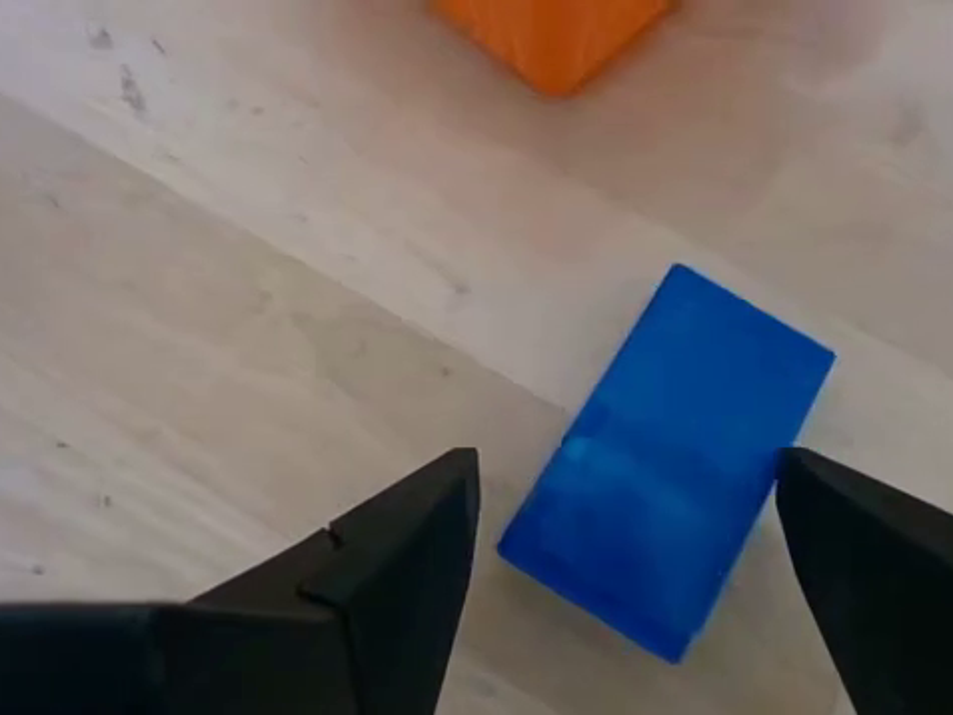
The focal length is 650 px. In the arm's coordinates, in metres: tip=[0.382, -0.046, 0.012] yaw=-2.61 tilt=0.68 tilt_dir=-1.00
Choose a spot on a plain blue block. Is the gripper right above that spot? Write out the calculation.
Plain blue block: at (682, 458)
Where the gripper would land: (627, 473)
Error right in the image ≈ 0.010 m
Error up in the image ≈ 0.002 m
Image right, in the arm's axes = (cos(yaw), sin(yaw)) = (cos(-2.61), sin(-2.61)) = (-0.862, -0.507)
Image up, in the arm's axes = (-sin(yaw), cos(yaw)) = (0.507, -0.862)
Move = error right × image right + error up × image up = 0.010 × (-0.862, -0.507) + 0.002 × (0.507, -0.862) = (-0.008, -0.007) m
Goal = tip + move = (0.382, -0.046) + (-0.008, -0.007) = (0.374, -0.053) m
Length of the move = √((-0.008)² + (-0.007)²) = 0.011 m
Lined up (within 0.02 m)? 0.011 < 0.02, so yes
